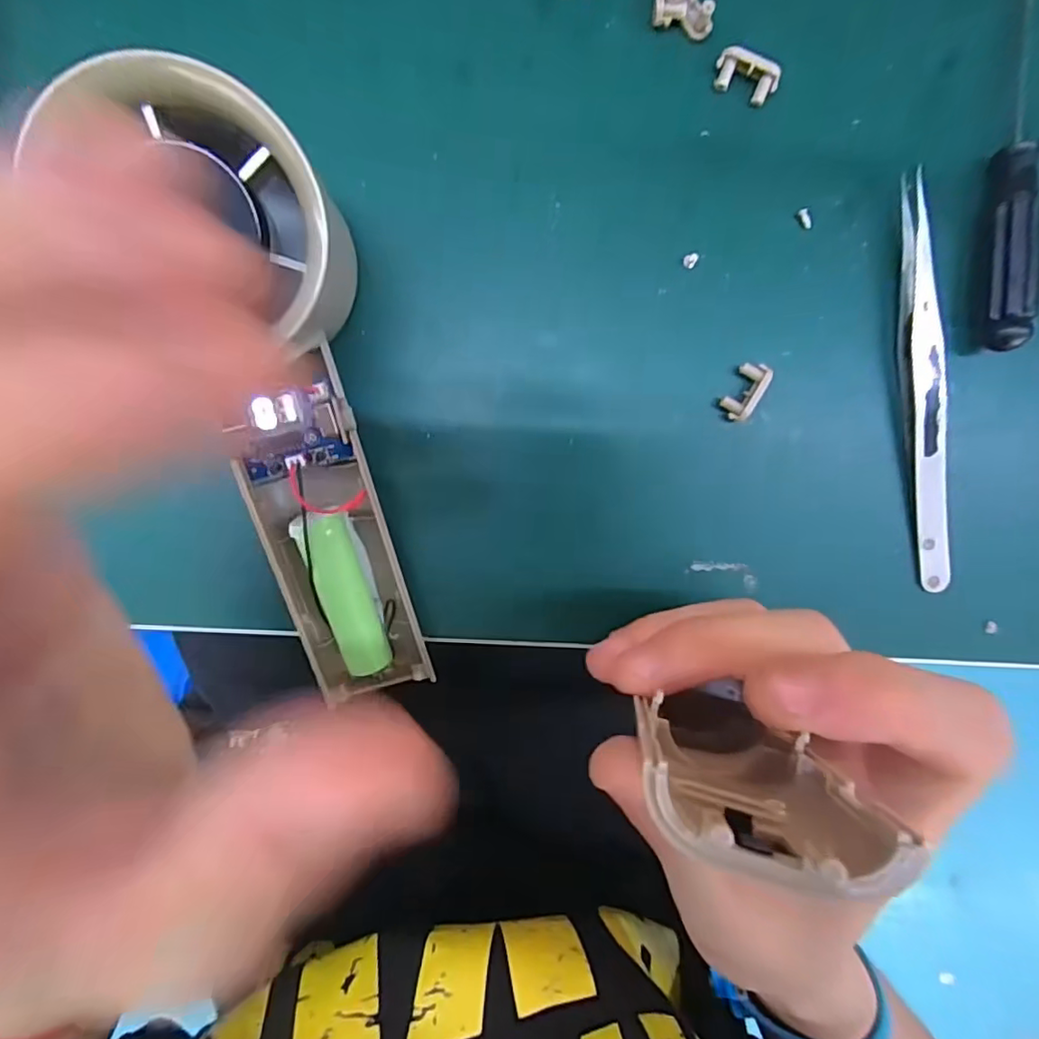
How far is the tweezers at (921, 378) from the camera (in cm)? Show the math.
Edges: (910, 174), (937, 593)
Actual size across the line of sight: about 13.7 cm
Apparent size = sqrt((937 - 910)^2 + (593 - 174)^2) = 420 px
Focal length: about 560 px
Depth = focal length * actual size / apparent size = 560 * 13.7 / 420 = 18.3 cm
